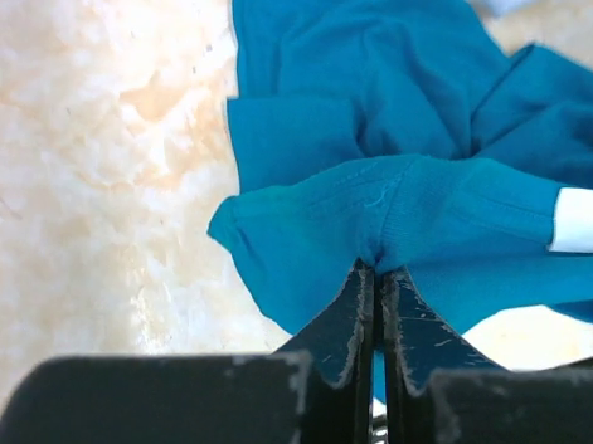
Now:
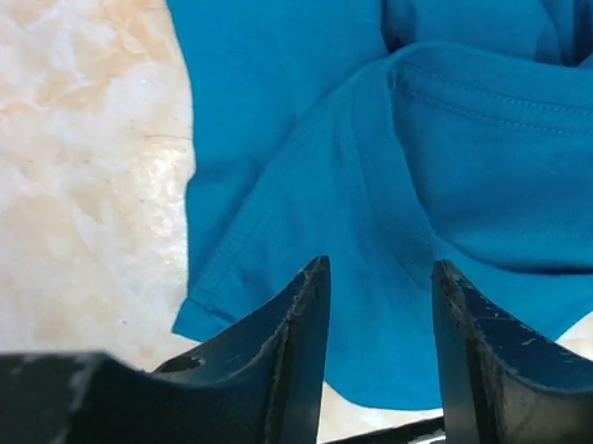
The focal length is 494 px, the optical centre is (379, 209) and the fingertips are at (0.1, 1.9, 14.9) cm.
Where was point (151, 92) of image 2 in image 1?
[212, 179]
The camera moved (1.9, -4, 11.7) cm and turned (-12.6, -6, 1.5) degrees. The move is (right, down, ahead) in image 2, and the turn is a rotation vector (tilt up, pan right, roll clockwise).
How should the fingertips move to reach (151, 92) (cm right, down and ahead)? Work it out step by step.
In image 1: (212, 179)
Lens distortion: small
With the camera's turn undone = (212, 179) rotated by (12.6, 6, -1.5) degrees = (261, 73)
Shift in x = 261 − 151 = 110 px
Pixels from centre = 261 − 379 = -118 px
Depth = (focal length × move right − pixels from centre × move ahead) / shift = (494 × 1.9 − (-118) × 11.7) / 110 = (938.6 − (-1380.6)) / 110 = 2319.2 / 110 = 21.1 cm
Right of the camera = (x − centre x) × depth / focal length = (151 − 379) × 21.1 / 494 = -9.7 cm
Down from the camera = (y − centre y) × depth / focal length = (92 − 209) × 21.1 / 494 = -5.0 cm
Offset = (right, down, depth) − fingertips = (-9.7, -5.0, 21.1) − (0.1, 1.9, 14.9) = (-9.8, -6.9, 6.2) cm
Would closing now pinch that exact spot? no
